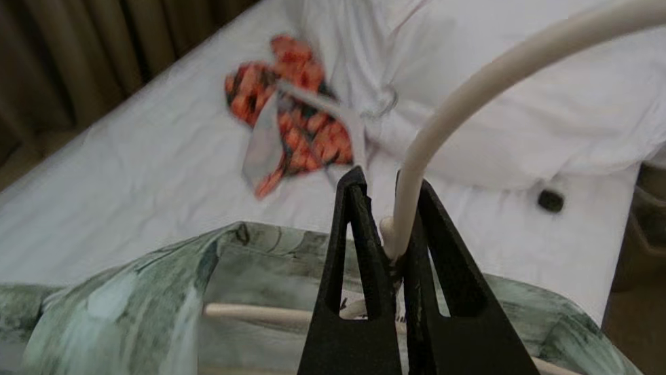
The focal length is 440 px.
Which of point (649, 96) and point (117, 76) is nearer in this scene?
point (649, 96)

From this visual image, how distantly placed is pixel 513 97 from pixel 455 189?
247 millimetres

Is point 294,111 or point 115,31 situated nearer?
point 294,111

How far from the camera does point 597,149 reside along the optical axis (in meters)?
0.92

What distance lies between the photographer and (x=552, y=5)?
0.89 meters

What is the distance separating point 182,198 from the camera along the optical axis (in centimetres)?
95.9

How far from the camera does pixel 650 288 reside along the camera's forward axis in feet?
4.90

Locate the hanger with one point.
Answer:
(494,62)

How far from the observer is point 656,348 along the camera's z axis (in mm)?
1365

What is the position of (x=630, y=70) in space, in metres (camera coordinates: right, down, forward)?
(0.632, -0.248, 0.906)

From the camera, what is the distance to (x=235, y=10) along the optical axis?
206.6cm

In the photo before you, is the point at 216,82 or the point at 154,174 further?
the point at 216,82

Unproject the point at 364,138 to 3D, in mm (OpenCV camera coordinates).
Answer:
(74, -111, 1013)

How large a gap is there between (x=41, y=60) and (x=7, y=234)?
41.90 inches

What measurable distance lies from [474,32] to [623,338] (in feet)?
3.84

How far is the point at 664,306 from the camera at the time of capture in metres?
1.45

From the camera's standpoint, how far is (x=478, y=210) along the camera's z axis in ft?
3.24

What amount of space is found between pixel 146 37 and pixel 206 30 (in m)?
0.32
